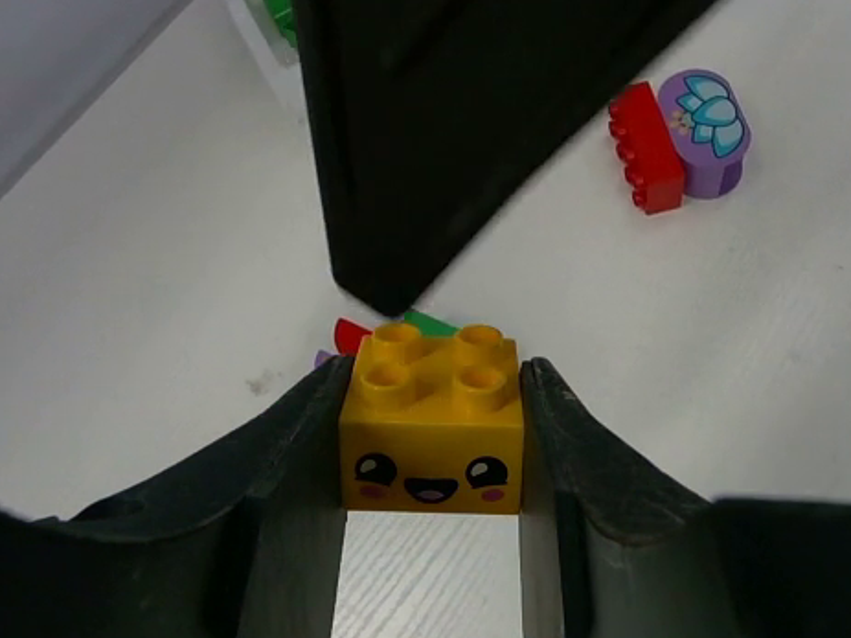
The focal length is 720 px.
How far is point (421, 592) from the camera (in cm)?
33.1
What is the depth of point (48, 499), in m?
0.390
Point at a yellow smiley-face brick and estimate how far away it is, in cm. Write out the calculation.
Position in the image: (432, 412)
Endpoints: (429, 512), (434, 339)
Size in pixels = √((434 - 429)² + (512 - 339)²) = 173 px
Actual size ≈ 3.1 cm
Distance from the camera = focal length · actual size / size in pixels = 720 · 3.1 / 173 = 12.9 cm
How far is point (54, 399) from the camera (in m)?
0.415
